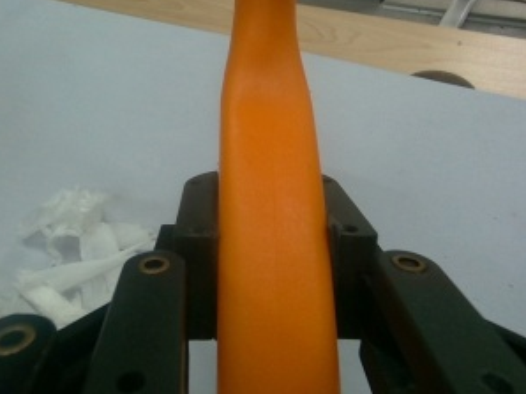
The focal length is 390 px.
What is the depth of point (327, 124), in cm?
24.1
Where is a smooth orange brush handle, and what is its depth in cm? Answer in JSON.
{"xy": [278, 317], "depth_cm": 7.0}
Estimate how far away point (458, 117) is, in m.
0.229
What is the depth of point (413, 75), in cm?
28.1
